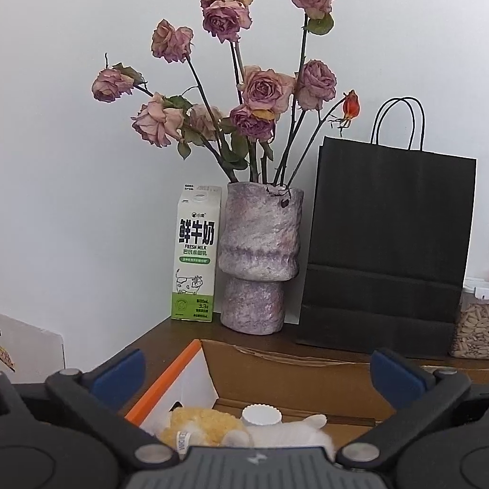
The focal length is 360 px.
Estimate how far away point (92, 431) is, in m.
0.066
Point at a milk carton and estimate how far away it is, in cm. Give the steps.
Location: (196, 240)
Edge pixels: (191, 319), (200, 185)
Size in pixels = √((200 − 191)² + (319 − 185)²) = 134 px
Actual size ≈ 23.5 cm
Distance = focal length × actual size ÷ size in pixels = 360 × 23.5 ÷ 134 = 63.1 cm
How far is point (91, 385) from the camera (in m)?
0.098
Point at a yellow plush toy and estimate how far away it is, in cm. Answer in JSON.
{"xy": [191, 426], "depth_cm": 17.3}
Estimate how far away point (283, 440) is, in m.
0.220
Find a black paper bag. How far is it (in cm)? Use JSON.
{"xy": [391, 227], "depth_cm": 51.8}
